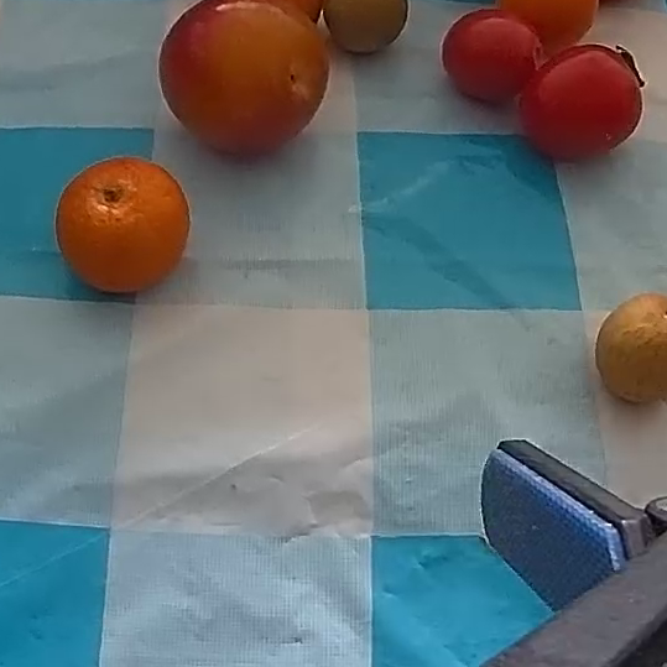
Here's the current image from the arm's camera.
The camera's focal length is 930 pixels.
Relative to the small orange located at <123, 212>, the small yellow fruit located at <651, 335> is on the right in the image.
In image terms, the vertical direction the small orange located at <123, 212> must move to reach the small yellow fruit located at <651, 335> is down.
